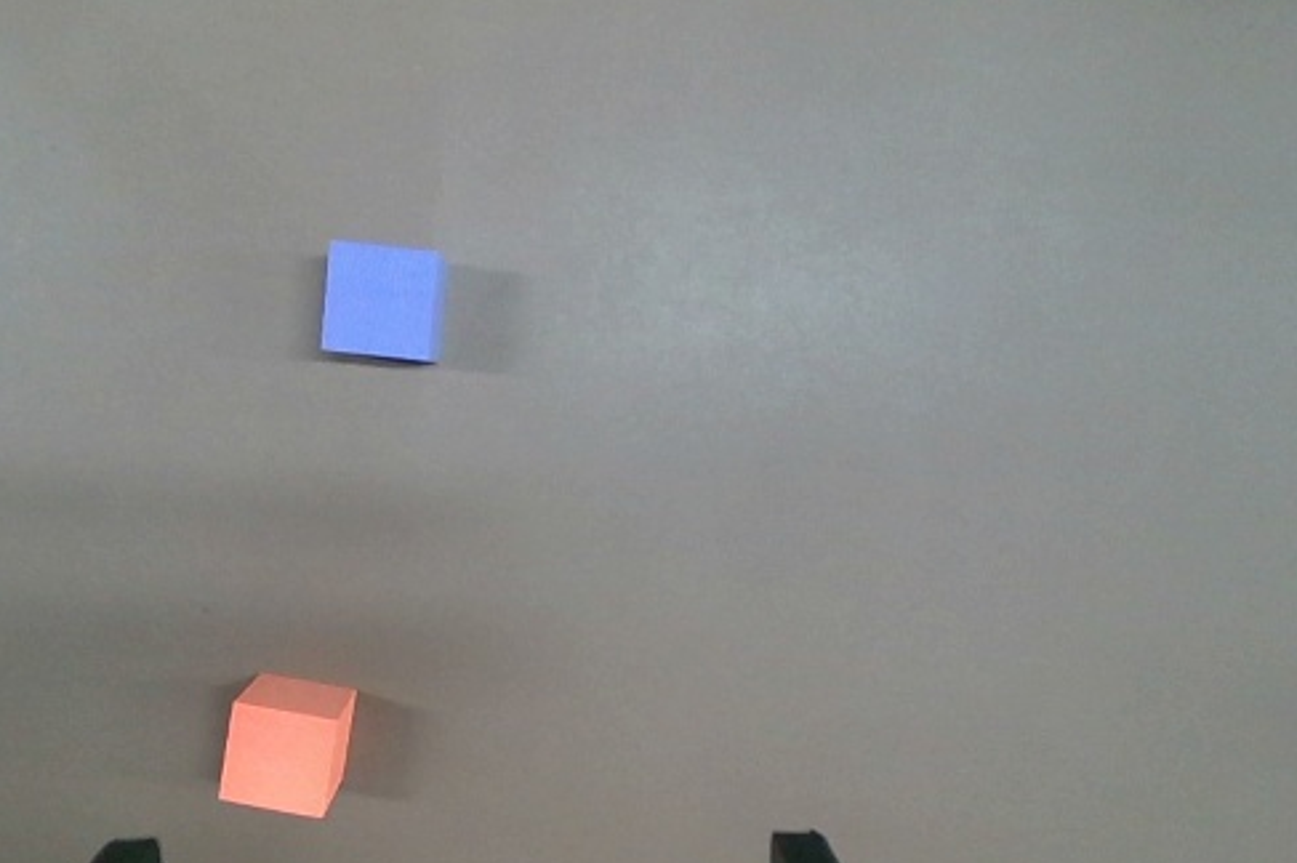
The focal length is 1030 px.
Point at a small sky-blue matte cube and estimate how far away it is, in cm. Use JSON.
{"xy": [384, 294], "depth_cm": 56.3}
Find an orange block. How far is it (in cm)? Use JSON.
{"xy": [291, 725], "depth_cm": 59.2}
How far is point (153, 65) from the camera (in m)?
0.608
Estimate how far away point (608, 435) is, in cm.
63.0
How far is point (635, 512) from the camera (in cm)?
63.6
